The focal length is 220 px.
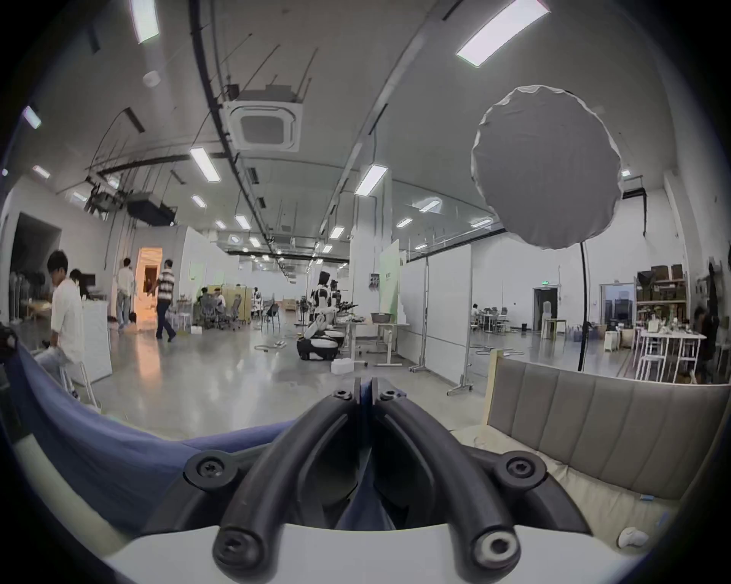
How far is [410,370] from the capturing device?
3.221 metres

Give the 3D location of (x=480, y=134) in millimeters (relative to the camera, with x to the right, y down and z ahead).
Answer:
(617, -851, 852)

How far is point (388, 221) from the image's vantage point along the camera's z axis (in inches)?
249.93

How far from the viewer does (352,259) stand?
6.229 meters

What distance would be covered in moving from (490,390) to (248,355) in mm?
3786

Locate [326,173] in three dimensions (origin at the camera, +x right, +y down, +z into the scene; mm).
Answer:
(-1277, -3900, 6375)

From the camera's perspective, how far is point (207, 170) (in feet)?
10.090

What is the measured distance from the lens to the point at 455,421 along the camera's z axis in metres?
1.643

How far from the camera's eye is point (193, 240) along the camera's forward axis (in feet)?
17.863

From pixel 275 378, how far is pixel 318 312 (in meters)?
1.400

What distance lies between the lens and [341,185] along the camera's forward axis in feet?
18.187

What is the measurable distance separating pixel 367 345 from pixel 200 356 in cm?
363.7

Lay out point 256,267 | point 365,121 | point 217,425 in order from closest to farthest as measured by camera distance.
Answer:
point 217,425 < point 365,121 < point 256,267

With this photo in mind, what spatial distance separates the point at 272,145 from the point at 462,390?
4299 mm

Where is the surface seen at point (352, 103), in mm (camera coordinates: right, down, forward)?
(-282, -4105, 3538)

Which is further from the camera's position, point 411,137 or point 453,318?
point 411,137

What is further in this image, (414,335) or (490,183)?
(414,335)

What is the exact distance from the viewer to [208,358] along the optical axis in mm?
2867

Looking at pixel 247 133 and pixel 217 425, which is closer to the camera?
pixel 217 425

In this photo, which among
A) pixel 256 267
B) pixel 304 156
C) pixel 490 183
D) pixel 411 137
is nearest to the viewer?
pixel 490 183

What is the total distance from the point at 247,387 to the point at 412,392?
1.953 metres

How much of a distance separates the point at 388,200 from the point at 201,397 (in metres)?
6.633

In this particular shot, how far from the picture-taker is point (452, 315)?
2652 mm
